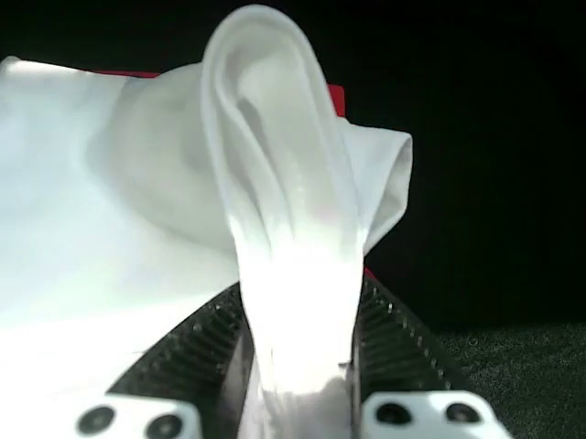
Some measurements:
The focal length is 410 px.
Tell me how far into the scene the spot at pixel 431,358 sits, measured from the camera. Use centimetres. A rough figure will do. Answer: 9 centimetres
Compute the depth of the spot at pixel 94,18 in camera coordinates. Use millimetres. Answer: 191 millimetres
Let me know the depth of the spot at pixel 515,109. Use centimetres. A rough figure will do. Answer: 25 centimetres
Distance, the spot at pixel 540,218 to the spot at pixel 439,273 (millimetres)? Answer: 74 millimetres
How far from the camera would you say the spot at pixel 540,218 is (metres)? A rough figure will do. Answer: 0.25 metres
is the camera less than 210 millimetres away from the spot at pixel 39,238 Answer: Yes
